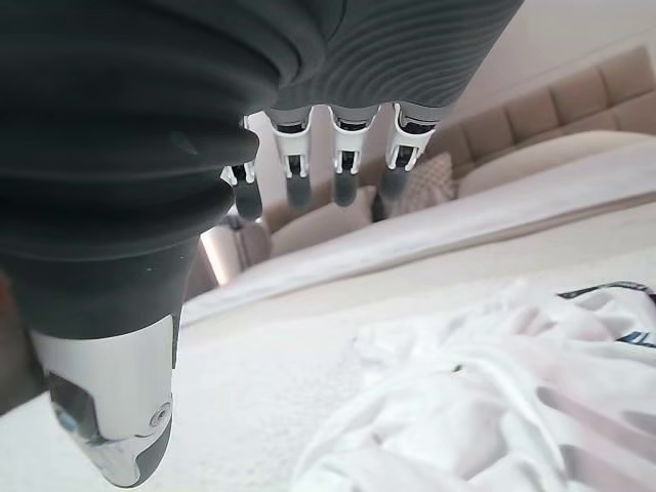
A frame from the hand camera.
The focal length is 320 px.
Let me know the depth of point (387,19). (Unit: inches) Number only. 2.4
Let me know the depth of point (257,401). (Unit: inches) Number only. 16.8
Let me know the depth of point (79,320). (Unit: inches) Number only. 2.4
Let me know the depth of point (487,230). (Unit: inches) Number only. 25.1
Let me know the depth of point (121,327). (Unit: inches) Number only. 2.6
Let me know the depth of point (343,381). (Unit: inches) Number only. 15.4
